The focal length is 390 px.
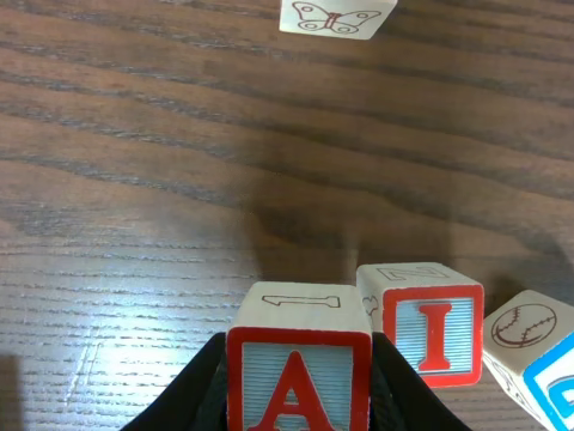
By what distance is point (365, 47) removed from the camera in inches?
5.08

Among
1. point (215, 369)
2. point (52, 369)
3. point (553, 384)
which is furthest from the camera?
point (52, 369)

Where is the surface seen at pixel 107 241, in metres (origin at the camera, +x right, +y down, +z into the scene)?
(-0.059, 0.008, 0.129)

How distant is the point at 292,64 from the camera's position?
128mm

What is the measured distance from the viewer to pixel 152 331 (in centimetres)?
13.2

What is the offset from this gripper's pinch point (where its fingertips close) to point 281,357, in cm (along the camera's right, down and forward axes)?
(-0.2, -0.5, -1.6)

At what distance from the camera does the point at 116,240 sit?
0.423 feet

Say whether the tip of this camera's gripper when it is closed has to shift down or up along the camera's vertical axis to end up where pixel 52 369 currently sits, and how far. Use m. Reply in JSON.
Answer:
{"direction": "down", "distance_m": 0.018}

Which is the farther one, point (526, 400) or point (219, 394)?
point (526, 400)

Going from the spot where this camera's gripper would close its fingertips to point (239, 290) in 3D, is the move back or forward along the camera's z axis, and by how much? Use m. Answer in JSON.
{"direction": "forward", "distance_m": 0.038}

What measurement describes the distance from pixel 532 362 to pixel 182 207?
0.12m

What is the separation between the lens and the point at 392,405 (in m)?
0.06

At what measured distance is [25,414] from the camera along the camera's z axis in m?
0.13

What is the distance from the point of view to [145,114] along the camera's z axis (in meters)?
0.13

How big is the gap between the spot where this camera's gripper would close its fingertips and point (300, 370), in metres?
0.02

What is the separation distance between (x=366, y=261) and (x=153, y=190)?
0.249 ft

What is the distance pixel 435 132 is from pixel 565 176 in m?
0.05

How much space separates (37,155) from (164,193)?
0.04 meters

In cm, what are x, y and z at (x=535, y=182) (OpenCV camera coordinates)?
(8.9, -1.2, 13.7)

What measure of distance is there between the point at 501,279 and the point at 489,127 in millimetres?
55

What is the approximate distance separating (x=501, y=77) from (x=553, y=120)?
25mm

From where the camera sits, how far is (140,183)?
0.420 feet

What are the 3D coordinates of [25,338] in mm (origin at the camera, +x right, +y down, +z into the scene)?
(-87, 41, 130)

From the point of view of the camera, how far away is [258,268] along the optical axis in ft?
0.44

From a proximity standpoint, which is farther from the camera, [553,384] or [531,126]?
[531,126]

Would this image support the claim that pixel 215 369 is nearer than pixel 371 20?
Yes

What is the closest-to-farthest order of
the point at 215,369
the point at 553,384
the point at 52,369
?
1. the point at 215,369
2. the point at 553,384
3. the point at 52,369
